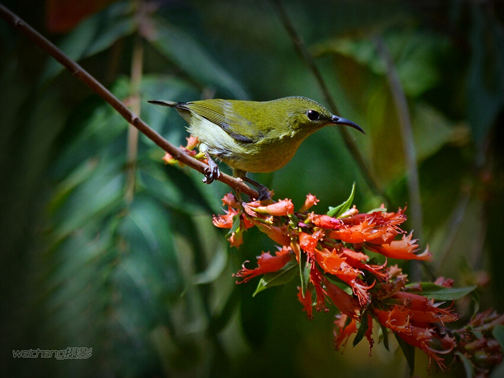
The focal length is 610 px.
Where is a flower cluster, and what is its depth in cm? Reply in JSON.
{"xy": [348, 269], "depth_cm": 24.7}
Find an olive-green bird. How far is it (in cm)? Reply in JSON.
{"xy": [252, 132], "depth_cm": 28.4}
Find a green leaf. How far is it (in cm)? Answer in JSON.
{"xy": [442, 291], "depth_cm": 26.3}
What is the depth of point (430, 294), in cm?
26.4
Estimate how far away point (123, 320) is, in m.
0.314
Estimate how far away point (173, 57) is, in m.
0.365
